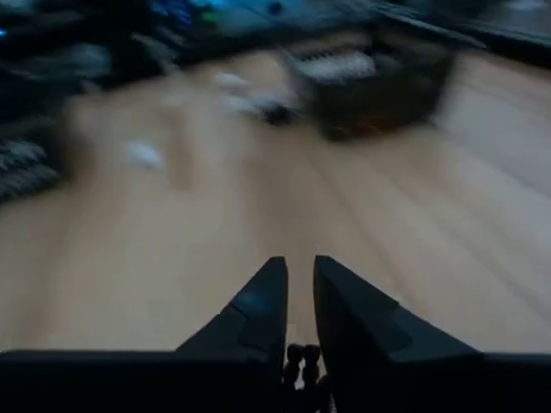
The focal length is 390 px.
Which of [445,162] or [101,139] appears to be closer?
[445,162]

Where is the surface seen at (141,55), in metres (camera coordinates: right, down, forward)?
(-0.186, -0.208, 0.523)

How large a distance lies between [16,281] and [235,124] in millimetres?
219

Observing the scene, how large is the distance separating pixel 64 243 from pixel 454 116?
30.1cm

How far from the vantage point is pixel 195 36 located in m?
0.561

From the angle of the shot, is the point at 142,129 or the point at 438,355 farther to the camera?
the point at 142,129

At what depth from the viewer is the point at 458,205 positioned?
0.219 meters

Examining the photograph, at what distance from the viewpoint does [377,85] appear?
0.257m

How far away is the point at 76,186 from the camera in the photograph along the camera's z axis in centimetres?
29.8

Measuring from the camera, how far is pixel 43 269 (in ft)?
0.713

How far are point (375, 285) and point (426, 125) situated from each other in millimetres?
159

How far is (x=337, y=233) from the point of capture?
21.1 cm

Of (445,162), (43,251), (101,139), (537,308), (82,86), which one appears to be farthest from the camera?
(82,86)

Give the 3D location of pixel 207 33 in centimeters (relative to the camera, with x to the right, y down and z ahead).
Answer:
(-10.1, -25.4, 56.5)

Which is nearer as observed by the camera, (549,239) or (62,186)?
(549,239)

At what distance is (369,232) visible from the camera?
209 mm

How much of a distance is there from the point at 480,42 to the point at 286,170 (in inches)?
10.76

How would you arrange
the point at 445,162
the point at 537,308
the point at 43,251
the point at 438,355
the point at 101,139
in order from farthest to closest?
the point at 101,139, the point at 445,162, the point at 43,251, the point at 537,308, the point at 438,355

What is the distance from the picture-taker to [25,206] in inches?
11.15

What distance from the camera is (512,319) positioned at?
0.154 metres

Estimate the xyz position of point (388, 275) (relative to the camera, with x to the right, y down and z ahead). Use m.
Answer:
(0.052, 0.032, 0.181)

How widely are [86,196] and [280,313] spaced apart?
25.6 centimetres

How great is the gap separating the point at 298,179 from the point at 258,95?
18.2cm
